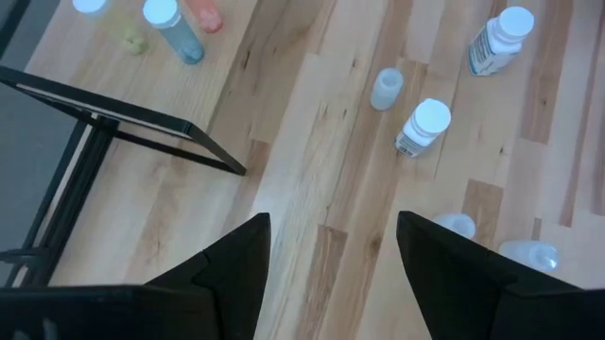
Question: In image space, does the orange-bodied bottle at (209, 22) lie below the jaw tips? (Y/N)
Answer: N

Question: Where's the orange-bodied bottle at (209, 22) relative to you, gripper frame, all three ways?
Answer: Left 102 millimetres, up 92 millimetres and forward 224 millimetres

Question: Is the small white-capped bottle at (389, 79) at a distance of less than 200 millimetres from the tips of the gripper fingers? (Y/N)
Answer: N

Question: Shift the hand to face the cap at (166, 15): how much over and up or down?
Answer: Left 118 millimetres and up 90 millimetres

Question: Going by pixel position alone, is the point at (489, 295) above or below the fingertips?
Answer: Below

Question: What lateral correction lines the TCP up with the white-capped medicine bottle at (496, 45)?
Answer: Right 224 millimetres

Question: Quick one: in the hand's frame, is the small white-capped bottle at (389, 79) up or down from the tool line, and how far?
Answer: Up 36 millimetres

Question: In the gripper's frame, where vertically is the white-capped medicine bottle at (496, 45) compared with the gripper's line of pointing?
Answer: Up 76 millimetres

